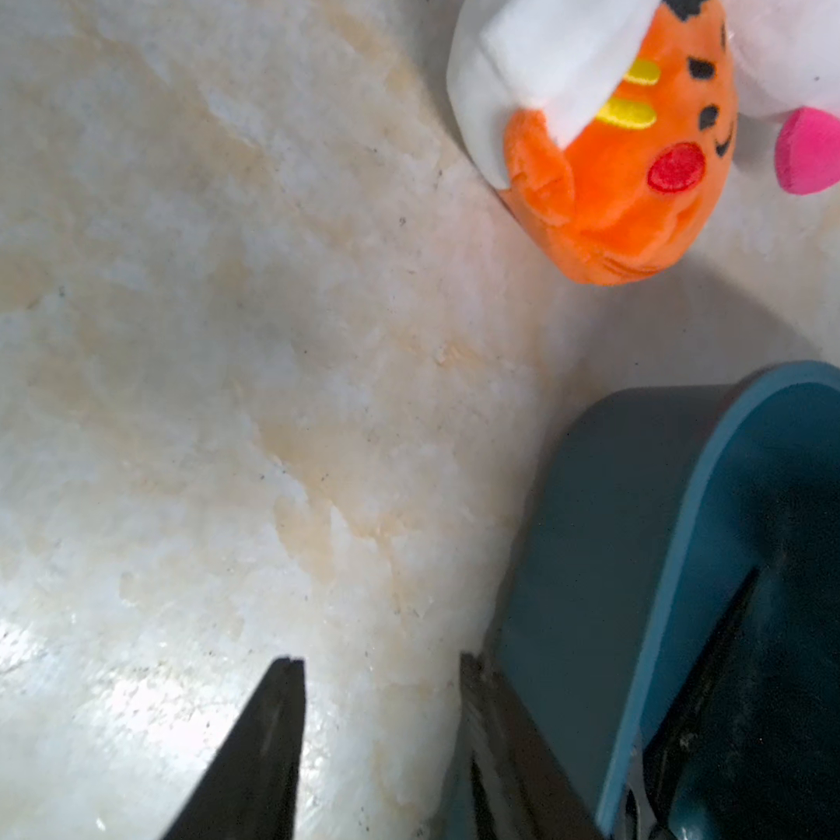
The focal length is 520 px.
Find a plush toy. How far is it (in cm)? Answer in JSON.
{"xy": [589, 70], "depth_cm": 11.6}
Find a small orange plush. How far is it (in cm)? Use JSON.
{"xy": [614, 200], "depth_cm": 13.0}
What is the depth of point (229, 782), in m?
0.07
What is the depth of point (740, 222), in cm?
22.2
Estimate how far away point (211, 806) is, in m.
0.06
